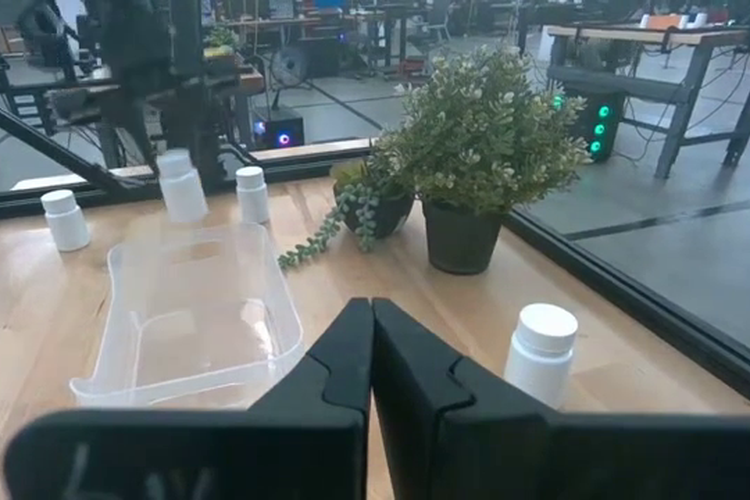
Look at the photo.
Query: If the end effector should aim straight at the bottle at (x=540, y=352), what in-plane move is needed in cm? Answer in JSON. Positive means right and down.
Result: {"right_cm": 13.2, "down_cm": 10.9}
Query: Distance of the white cap at (x=547, y=324) from the gripper fingertips in cm? Answer in JSON.
Result: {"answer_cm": 22.7}
